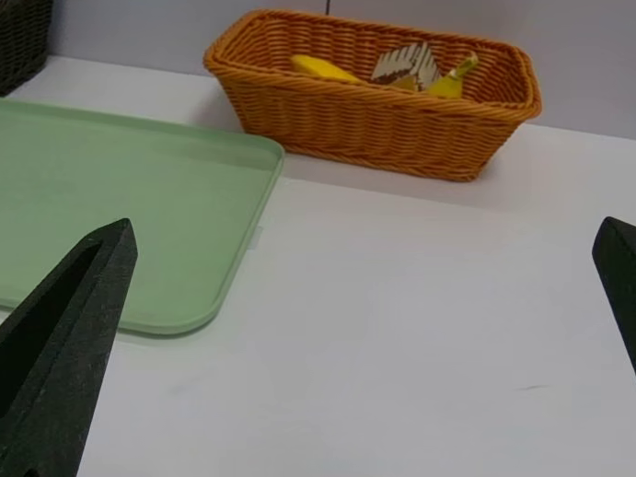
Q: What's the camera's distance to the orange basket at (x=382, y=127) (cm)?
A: Roughly 51.8 cm.
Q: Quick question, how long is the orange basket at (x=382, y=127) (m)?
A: About 0.260 m.
